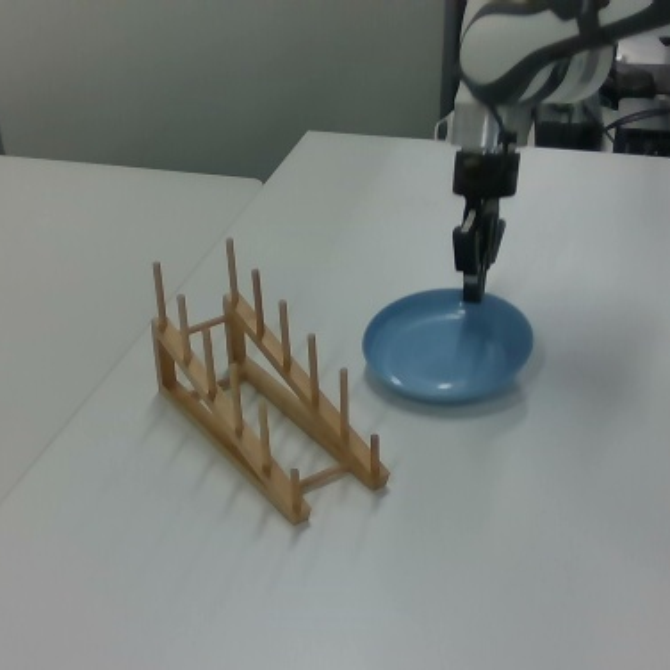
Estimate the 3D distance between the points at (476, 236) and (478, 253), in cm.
2.7
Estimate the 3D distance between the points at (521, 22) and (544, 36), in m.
0.031
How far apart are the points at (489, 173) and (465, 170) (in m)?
0.028
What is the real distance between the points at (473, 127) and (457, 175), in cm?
6.2
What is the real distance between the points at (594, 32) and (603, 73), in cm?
14.6
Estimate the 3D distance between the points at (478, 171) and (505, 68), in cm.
17.4
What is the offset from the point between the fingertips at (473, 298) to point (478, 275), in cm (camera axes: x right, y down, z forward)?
0.1, -2.5, -2.4
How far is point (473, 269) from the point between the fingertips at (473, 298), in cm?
4.2
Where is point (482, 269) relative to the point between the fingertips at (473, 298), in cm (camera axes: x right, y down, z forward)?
0.5, -3.1, -2.9
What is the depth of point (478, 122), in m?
1.243
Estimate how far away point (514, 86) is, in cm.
111.2
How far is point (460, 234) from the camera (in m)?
1.269
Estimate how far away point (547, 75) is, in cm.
112.0
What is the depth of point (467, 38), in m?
1.129
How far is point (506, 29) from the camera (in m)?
1.094
